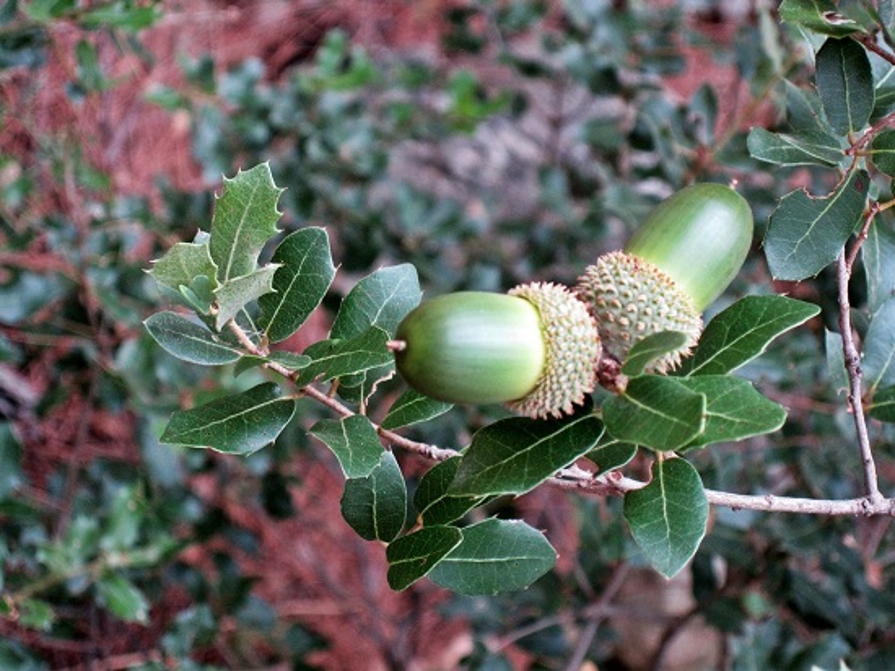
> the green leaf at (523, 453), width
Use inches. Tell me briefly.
To fit around the green leaf at (523, 453), the fingers should spread 0.4 in.
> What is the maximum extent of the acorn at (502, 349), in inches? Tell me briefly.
The actual length of the acorn at (502, 349) is close to 1.1 in.
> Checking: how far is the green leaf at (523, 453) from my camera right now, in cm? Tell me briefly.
Looking through the camera, the green leaf at (523, 453) is about 19.0 cm away.
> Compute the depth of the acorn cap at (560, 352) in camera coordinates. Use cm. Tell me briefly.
The camera sees the acorn cap at (560, 352) at a depth of 18.8 cm.
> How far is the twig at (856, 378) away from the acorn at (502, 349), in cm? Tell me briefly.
A string stretched from the twig at (856, 378) to the acorn at (502, 349) would measure 5.6 cm.
